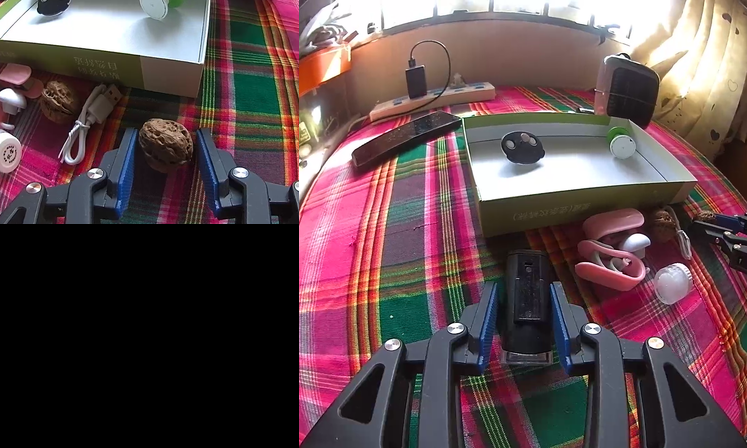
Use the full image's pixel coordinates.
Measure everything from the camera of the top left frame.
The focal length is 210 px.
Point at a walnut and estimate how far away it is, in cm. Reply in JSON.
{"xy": [165, 144], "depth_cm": 10.4}
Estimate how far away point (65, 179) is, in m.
0.110
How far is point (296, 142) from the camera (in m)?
0.123
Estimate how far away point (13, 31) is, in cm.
20.8
